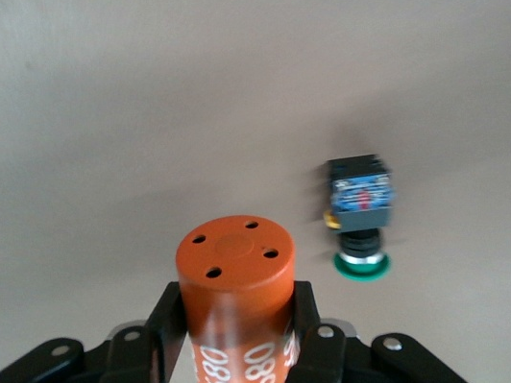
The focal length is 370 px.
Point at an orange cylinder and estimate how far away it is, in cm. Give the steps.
Pixel: (235, 259)
Edges: (183, 302), (291, 300)
Size in the image = √((291 - 183)² + (302 - 300)²) = 108 px
True size ≈ 4.0 cm
Distance = focal length · true size / size in the image = 370 · 4.0 / 108 = 13.7 cm
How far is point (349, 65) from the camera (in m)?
0.22
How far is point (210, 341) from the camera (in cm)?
13.7
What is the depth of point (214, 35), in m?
0.21
